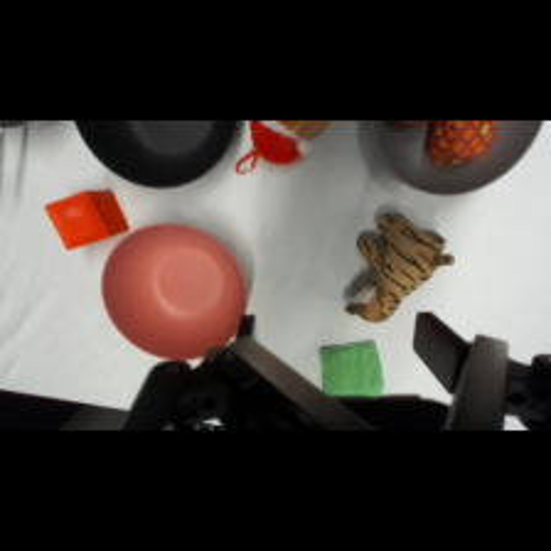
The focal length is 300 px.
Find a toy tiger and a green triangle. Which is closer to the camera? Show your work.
Toy tiger: pixel (397, 264), depth ≈ 33.7 cm
Green triangle: pixel (352, 367), depth ≈ 41.0 cm
Compare the depths: 33.7 < 41.0
Closer: toy tiger
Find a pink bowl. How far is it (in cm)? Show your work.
Pixel: (173, 291)
Opposite edges: (144, 350), (203, 231)
Size in pixels = √((203 − 144)² + (350 − 231)²) = 133 px
Actual size ≈ 17.0 cm
Distance from the camera = focal length × actual size / size in pixels = 300 × 17.0 / 133 = 38.3 cm
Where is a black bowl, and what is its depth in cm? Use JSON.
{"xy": [158, 148], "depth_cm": 36.6}
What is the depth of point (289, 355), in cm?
44.5
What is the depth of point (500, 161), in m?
0.320
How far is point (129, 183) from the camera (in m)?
0.381
